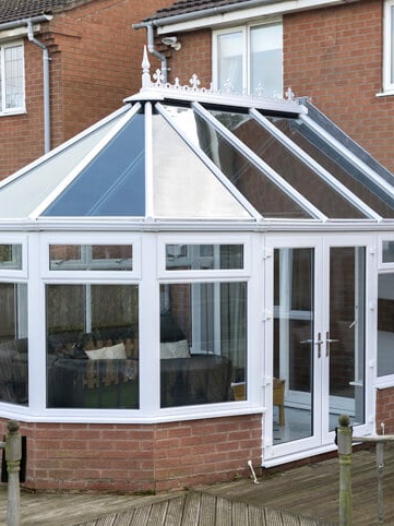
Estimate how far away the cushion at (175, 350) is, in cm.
795.7
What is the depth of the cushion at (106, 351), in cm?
792.2
